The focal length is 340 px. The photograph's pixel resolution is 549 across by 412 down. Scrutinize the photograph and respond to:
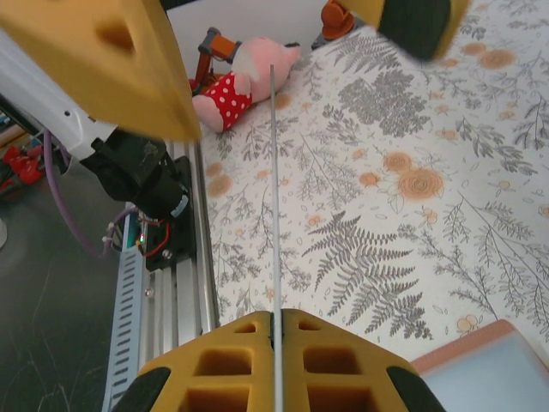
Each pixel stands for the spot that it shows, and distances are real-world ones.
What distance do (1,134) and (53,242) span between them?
20.06 inches

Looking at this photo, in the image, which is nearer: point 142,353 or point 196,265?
point 142,353

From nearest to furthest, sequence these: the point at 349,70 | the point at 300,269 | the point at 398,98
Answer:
the point at 300,269 → the point at 398,98 → the point at 349,70

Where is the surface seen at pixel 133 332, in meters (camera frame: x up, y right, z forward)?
(-0.147, -0.164, 0.389)

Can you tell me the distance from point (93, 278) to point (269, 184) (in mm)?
280

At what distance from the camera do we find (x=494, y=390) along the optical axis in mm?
237

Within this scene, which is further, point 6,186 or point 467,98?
point 6,186

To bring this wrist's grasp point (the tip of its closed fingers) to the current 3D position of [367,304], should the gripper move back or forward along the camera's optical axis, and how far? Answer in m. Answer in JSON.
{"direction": "forward", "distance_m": 0.219}

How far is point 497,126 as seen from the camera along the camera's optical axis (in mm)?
376

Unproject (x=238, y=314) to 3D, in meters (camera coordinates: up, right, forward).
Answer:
(-0.115, -0.039, 0.355)

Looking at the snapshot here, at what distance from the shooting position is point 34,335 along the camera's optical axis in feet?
1.45

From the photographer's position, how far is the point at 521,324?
0.856ft

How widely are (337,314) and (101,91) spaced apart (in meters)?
0.30

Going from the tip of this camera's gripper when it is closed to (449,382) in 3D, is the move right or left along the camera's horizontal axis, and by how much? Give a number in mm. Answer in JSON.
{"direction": "right", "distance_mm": 130}

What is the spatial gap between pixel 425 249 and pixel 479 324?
78 mm

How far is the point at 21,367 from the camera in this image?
0.42 m

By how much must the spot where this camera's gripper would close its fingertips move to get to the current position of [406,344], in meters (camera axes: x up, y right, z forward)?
(-0.082, 0.109, 0.188)

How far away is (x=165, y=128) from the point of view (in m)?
0.06

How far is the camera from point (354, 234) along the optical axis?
0.36 meters

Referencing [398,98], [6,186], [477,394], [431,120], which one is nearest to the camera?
[477,394]

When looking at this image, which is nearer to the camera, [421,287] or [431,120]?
[421,287]

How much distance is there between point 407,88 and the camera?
1.526 feet

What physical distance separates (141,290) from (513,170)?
1.446 ft

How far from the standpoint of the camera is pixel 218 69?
2.245ft

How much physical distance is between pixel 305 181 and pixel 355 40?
316 millimetres

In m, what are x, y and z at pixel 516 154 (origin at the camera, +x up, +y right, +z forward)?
(0.053, 0.250, 0.347)

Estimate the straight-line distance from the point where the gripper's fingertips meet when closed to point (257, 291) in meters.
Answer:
0.28
